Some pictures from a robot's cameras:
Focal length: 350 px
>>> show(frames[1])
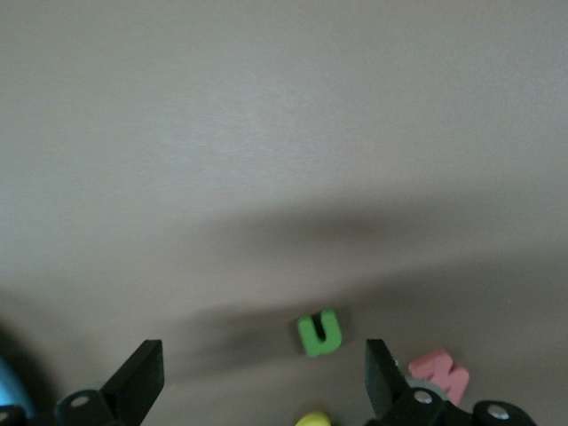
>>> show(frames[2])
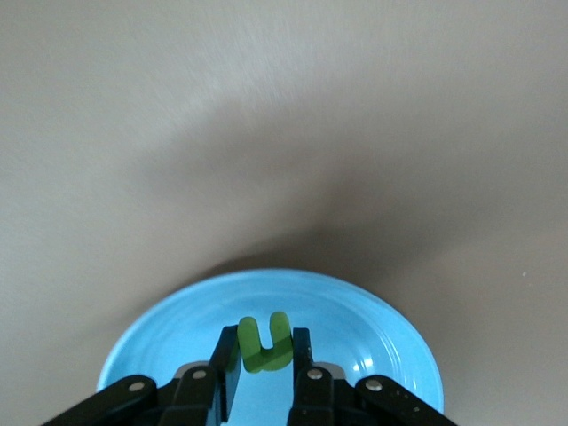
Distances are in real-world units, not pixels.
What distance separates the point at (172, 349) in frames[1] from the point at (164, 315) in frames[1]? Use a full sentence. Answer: The Euclidean distance from the point at (172, 349) in frames[1] to the point at (164, 315) in frames[1] measures 2.3 centimeters.
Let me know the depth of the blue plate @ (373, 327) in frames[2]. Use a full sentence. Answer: The blue plate @ (373, 327) in frames[2] has a depth from the camera of 19.7 centimeters.
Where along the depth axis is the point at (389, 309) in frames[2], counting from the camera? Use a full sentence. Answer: The z-distance from the camera to the point at (389, 309) in frames[2] is 17.7 centimeters.
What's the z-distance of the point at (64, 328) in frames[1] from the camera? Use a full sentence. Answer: The z-distance from the camera to the point at (64, 328) in frames[1] is 21.6 centimeters.
